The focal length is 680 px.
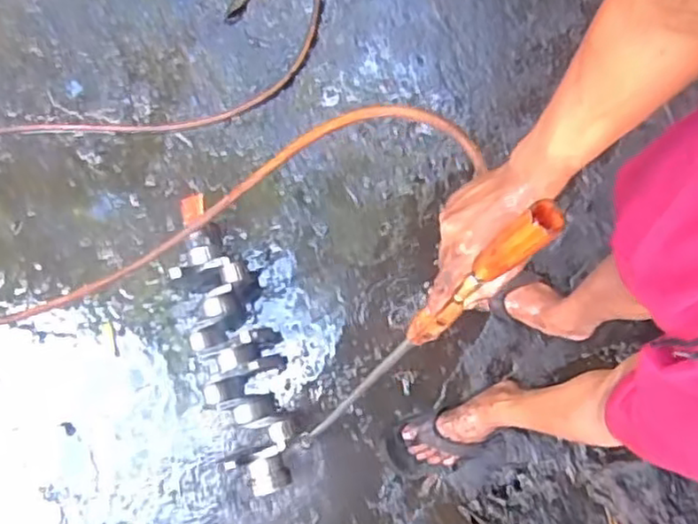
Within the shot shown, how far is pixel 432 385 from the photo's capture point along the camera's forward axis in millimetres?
1348

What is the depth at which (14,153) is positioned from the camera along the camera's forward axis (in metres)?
1.44

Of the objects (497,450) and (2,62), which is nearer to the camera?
(497,450)

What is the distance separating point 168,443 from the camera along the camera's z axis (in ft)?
4.38

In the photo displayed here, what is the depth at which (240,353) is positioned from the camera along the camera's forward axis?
1239mm

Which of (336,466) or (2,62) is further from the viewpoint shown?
(2,62)

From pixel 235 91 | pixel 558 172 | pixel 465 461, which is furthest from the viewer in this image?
pixel 235 91

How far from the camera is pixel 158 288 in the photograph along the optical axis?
1.37 meters

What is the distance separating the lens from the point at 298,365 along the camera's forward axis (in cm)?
136.4

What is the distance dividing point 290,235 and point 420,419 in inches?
17.74

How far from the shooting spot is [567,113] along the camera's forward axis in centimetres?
50.2

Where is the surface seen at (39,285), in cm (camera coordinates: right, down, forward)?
(-63.0, 4.8, 137.5)

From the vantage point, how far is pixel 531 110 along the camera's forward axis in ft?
4.83

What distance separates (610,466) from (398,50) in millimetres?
949

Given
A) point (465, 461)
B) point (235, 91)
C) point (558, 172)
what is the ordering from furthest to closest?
point (235, 91) > point (465, 461) > point (558, 172)

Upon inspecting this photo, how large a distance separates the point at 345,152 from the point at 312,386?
484mm

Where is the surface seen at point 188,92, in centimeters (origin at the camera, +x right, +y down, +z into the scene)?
(-34.3, -36.2, 144.4)

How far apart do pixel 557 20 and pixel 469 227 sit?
110.1cm

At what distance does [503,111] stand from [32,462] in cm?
120.5

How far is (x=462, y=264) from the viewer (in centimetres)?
58.6

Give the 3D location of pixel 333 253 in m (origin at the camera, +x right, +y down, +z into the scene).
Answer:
(-0.032, -0.017, 1.391)

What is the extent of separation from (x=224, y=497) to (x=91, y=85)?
0.90 metres

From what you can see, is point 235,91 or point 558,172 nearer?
point 558,172
